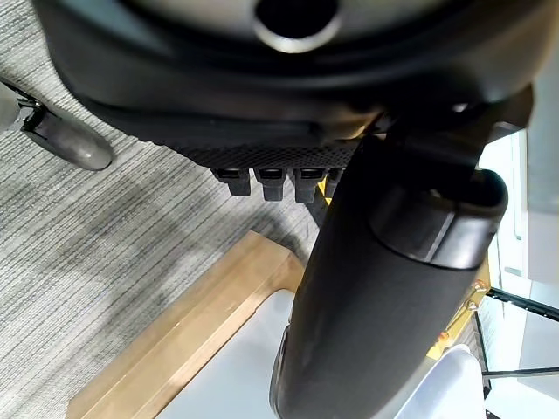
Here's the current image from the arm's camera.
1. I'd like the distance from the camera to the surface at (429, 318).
65 millimeters.
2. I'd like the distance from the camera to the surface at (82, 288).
486 millimeters.
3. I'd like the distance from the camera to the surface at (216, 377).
411 millimeters.
